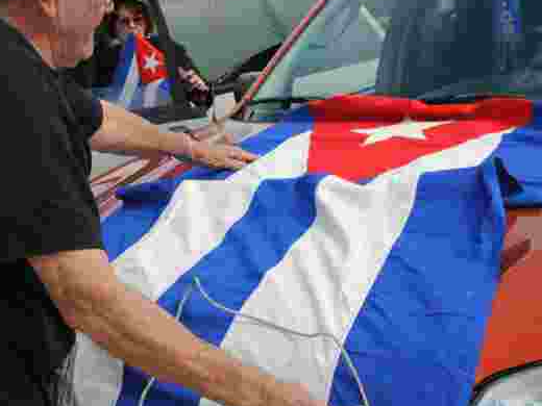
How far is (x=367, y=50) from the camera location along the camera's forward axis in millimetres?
3116

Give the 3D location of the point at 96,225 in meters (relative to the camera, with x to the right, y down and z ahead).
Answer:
(-0.30, 0.04, 1.51)

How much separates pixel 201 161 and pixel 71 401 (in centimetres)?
91

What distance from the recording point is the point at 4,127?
1.45 m

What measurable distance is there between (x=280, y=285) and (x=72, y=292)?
39cm

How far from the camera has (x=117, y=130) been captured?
93.3 inches

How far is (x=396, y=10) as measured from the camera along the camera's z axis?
10.4 ft

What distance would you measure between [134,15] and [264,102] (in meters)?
1.68

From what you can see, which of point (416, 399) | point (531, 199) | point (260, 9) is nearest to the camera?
point (416, 399)

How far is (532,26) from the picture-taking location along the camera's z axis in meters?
2.60

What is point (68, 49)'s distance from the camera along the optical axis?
1755 mm

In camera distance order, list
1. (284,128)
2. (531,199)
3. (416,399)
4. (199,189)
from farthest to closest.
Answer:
1. (284,128)
2. (199,189)
3. (531,199)
4. (416,399)

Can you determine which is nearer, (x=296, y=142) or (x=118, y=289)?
(x=118, y=289)

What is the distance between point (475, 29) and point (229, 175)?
3.37ft

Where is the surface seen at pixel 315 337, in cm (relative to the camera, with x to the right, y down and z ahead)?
(7, 23, 150)

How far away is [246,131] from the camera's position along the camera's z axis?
8.79 feet

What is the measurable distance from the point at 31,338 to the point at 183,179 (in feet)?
2.46

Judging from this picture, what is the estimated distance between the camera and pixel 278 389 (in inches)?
55.3

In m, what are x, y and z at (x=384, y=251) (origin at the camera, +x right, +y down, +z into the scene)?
(0.22, 0.09, 1.71)

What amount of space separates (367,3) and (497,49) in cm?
70

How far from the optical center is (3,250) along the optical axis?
1438 millimetres

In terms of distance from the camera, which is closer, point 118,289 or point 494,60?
point 118,289

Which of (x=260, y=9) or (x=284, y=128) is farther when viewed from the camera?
(x=260, y=9)
